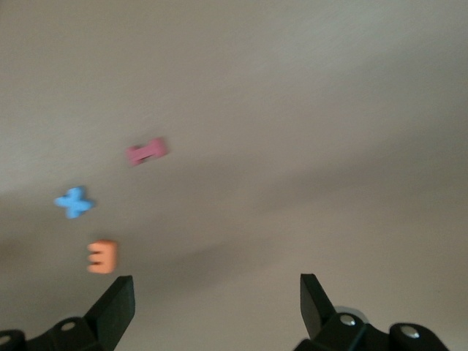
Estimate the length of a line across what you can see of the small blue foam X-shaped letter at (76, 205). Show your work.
Physical span ≈ 2.4 cm
Edges: (67, 192), (82, 213)
Span in pixels = √((82 − 67)² + (213 − 192)²) = 26 px
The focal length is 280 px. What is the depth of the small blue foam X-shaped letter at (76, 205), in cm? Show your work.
Depth = focal length × physical span ÷ span in pixels = 280 × 2.4 ÷ 26 = 25.8 cm
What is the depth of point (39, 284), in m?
0.291
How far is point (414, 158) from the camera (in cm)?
25.7
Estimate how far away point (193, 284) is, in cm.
28.8
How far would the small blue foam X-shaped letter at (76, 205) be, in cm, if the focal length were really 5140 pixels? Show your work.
Depth = focal length × physical span ÷ span in pixels = 5140 × 2.4 ÷ 26 = 474.5 cm
